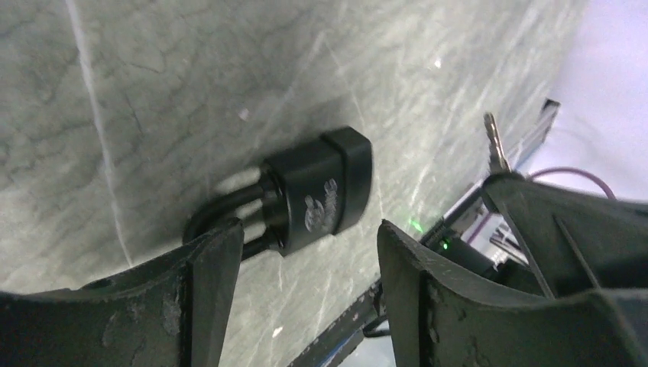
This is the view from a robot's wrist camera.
<question>What distance separates the spot at (444, 125) from the camera?</question>
<answer>~255 millimeters</answer>
<question>Where along the depth axis is the spot at (224, 19), counting from the camera?</question>
<answer>~105 millimeters</answer>
<question>camera to the spot at (65, 262) distance pls</question>
<answer>~112 millimeters</answer>
<question>What is the true 3D distance from the spot at (83, 194) to the spot at (247, 67)?</question>
<answer>~68 millimeters</answer>
<question>Is the spot at (247, 67) nearer than 220 millimeters to the camera or not?</question>
<answer>yes</answer>
<question>What's the camera depth reading for the spot at (83, 194)?</question>
<answer>~104 millimeters</answer>
<question>What distance separates the spot at (616, 82) from the camera?</question>
<answer>~404 millimeters</answer>
